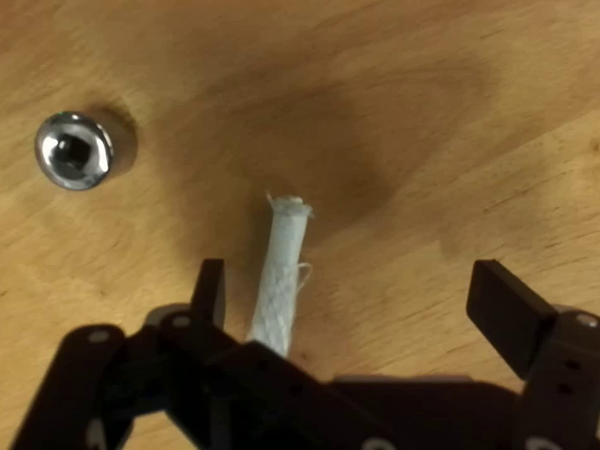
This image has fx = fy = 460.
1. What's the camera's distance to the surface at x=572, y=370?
3.7 inches
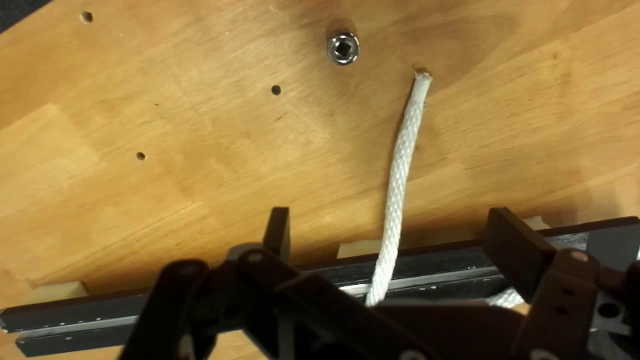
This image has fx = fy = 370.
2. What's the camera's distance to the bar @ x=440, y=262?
14.5 inches
